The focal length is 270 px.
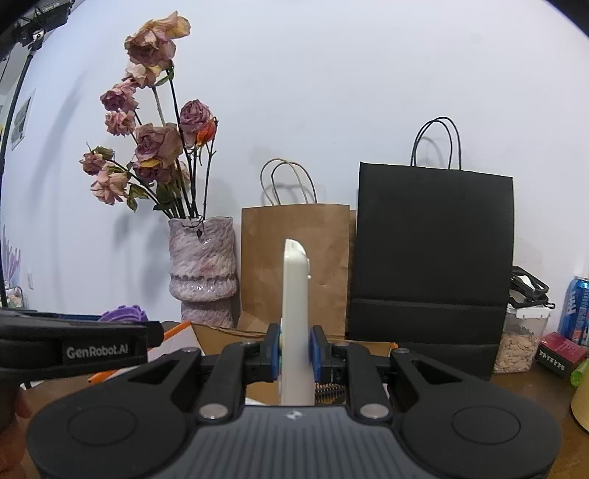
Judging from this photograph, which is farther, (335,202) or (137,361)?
(335,202)

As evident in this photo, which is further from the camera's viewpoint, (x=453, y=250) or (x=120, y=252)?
(x=120, y=252)

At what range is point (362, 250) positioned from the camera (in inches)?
15.05

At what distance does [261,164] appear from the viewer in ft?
1.690

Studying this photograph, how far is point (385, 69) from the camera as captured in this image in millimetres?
414

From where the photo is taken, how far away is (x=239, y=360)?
0.275ft

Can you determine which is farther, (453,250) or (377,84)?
(377,84)

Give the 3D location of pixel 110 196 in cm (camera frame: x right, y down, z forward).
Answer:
(-31.9, -11.9, 38.1)

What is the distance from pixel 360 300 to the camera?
1.276ft

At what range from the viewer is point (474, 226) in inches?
12.99

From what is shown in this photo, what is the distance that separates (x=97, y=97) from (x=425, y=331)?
1.150 meters

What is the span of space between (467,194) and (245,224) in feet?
1.264

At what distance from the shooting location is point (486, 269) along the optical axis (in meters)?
0.329

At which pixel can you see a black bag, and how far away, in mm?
(434, 258), 354 mm

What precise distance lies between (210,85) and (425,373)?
677 mm

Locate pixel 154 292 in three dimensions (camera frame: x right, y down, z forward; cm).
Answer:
(-36.9, 6.9, 64.3)

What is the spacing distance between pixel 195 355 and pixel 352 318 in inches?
13.17

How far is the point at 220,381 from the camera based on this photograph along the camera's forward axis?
0.224ft

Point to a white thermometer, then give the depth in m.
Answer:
[295,295], 0.116 m
